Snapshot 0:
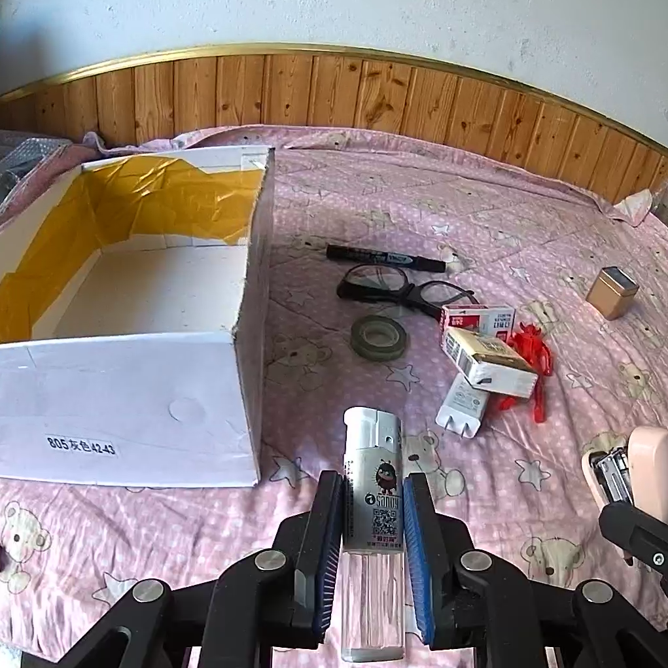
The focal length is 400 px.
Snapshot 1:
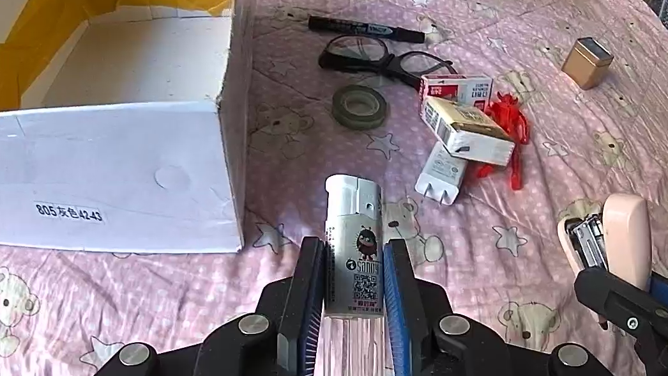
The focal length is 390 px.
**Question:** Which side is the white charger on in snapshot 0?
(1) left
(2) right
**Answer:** 2

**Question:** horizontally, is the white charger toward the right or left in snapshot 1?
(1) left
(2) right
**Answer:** 2

